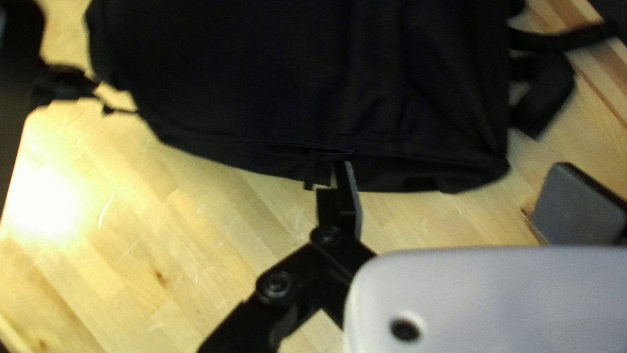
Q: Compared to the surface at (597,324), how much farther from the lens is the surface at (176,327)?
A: 30.8 centimetres
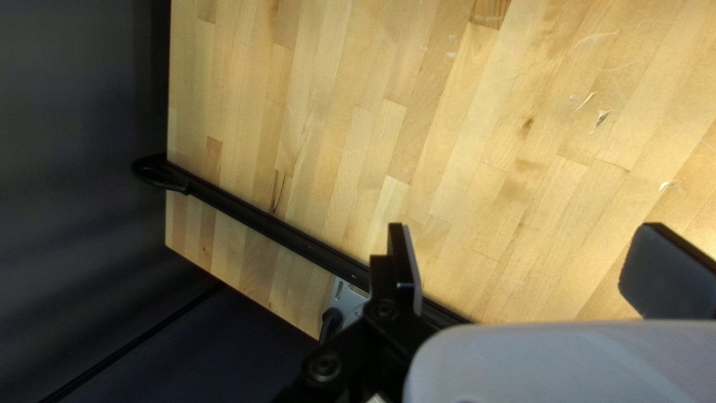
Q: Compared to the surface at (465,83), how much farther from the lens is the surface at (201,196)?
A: 18.7 centimetres
